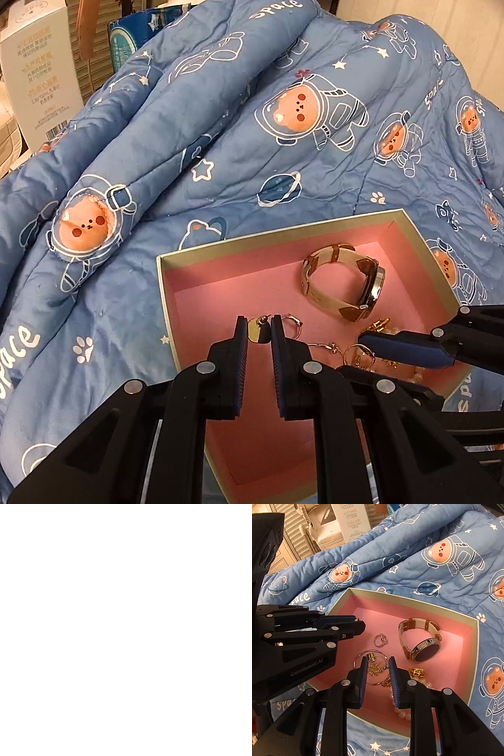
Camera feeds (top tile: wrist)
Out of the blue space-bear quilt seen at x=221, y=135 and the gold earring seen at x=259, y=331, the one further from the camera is the blue space-bear quilt.
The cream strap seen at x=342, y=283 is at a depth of 7 in.
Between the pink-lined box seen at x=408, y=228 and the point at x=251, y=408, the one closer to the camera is the point at x=251, y=408.
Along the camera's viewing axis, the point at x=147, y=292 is 6 in out.
